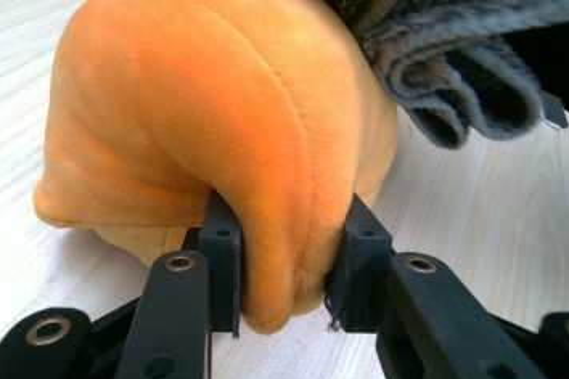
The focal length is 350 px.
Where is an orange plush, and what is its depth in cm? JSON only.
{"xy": [230, 137], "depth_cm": 7.1}
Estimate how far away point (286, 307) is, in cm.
8.4
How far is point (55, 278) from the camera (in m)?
0.14
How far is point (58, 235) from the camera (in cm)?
14.9
